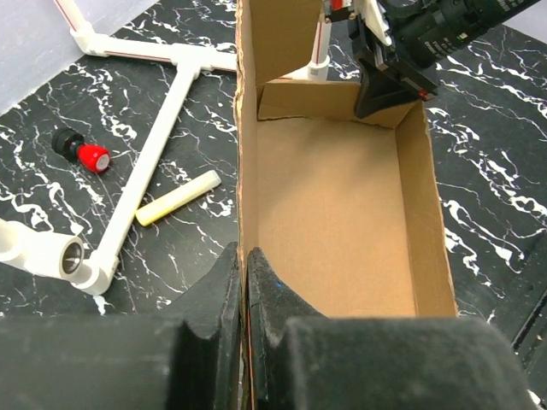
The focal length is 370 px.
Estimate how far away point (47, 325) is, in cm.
3.3
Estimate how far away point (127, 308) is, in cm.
44.1
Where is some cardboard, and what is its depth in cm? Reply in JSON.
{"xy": [341, 218], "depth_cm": 40.3}
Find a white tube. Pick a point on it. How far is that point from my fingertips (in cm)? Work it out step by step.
Where the fingertips would meet: at (244, 252), depth ≈ 14.9 cm
White tube: at (175, 200), depth ≈ 47.9 cm
Ahead = object depth - fingertip depth = 47.9 - 14.9 = 33.0 cm
Right of the fingertips ≈ -9.4 cm
Down from the fingertips ≈ -2.8 cm
Total distance = √(ahead² + right² + down²) = √(33.0² + (-9.4)² + (-2.8)²) = 34.4 cm
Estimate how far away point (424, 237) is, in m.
0.378
